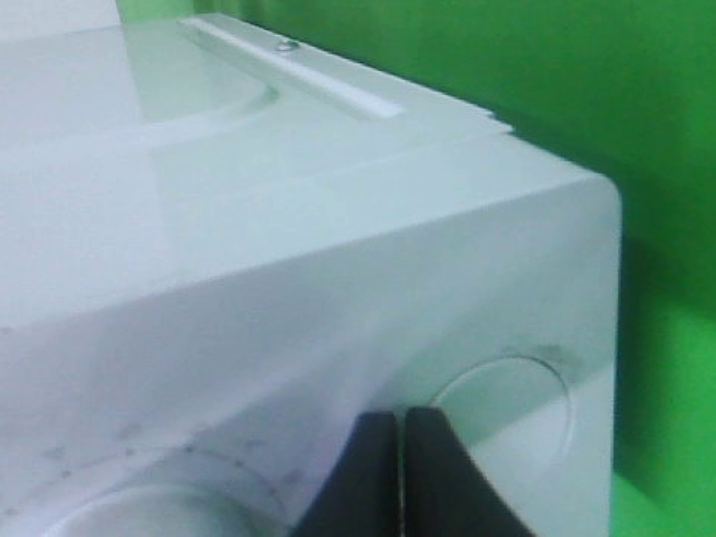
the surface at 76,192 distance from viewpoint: 13.8cm.
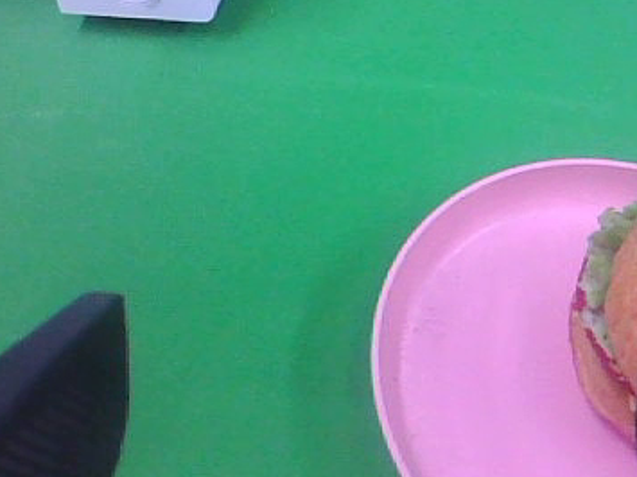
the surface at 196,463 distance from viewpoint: 38.0cm.
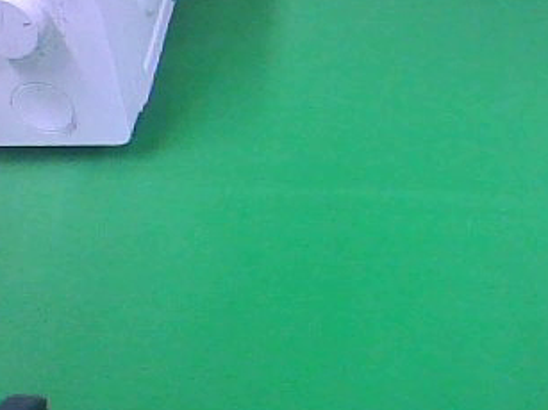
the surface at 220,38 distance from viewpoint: 64.0cm.
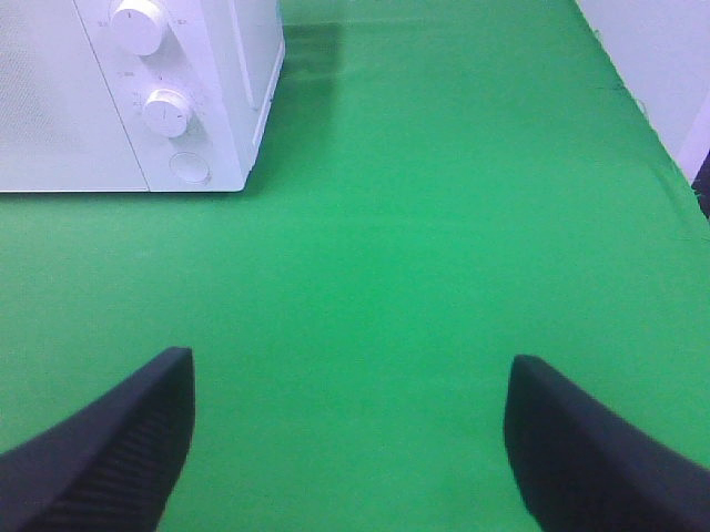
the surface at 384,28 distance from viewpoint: 79.3cm.
